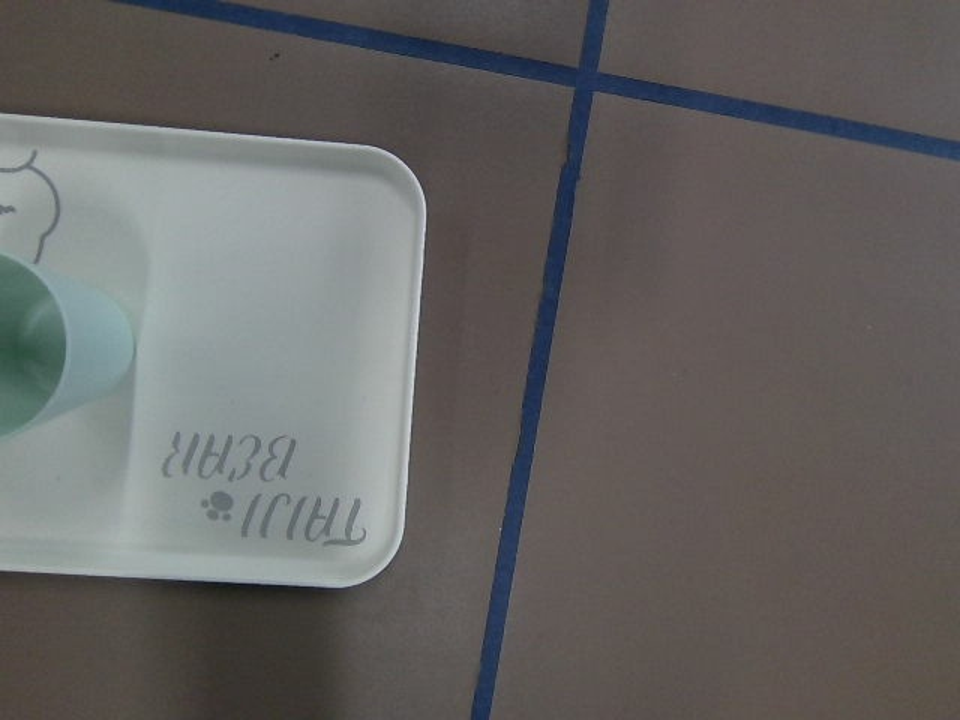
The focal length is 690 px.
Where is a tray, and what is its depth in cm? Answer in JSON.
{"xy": [261, 258], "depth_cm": 35.2}
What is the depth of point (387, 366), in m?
0.357
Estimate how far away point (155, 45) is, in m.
0.347
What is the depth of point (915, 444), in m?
0.383
